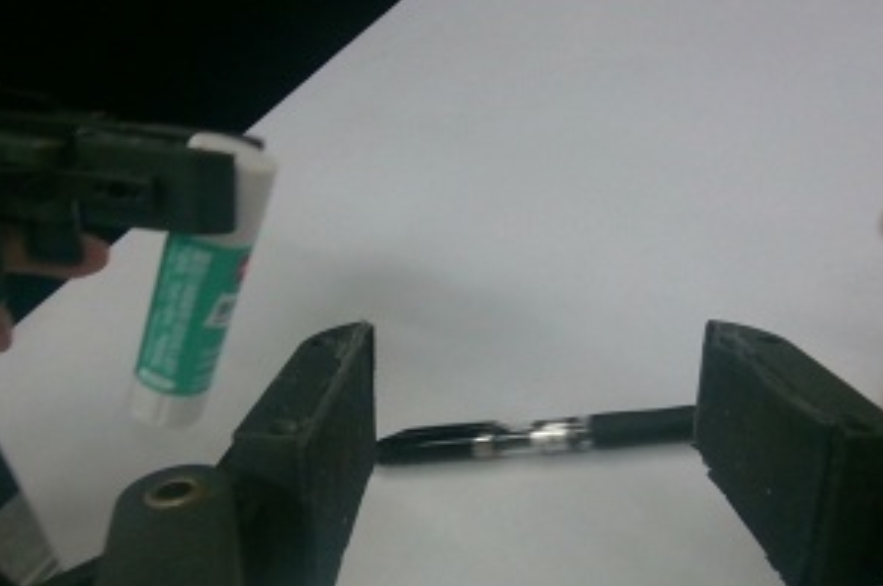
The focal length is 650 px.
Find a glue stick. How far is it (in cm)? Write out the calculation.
Location: (202, 264)
Endpoints: (158, 272), (238, 292)
Apparent size = √((238 - 158)² + (292 - 272)²) = 82 px
Actual size ≈ 2.4 cm
Distance from the camera = focal length × actual size / apparent size = 650 × 2.4 / 82 = 19.0 cm
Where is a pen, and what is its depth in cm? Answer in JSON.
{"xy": [608, 430], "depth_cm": 21.6}
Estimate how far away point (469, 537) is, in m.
0.222
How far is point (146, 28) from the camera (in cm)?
101.1
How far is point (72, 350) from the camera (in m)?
0.412
